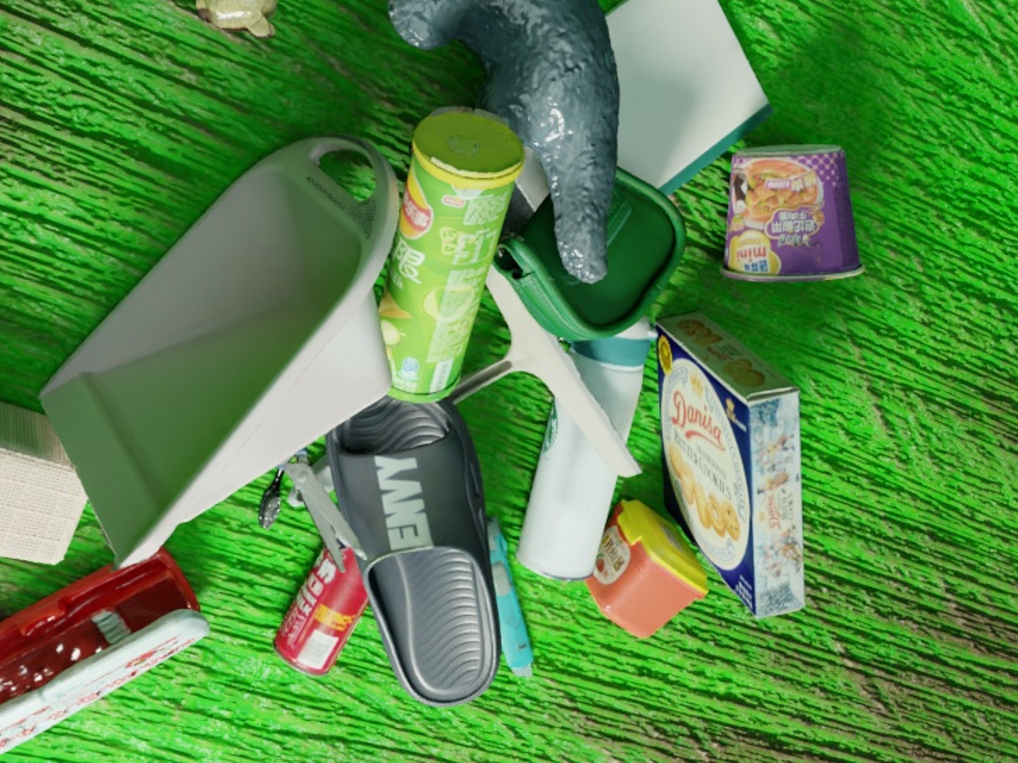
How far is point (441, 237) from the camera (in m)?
0.832
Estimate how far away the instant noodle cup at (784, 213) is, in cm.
100.2
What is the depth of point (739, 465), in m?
0.980
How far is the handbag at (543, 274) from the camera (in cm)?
93.4
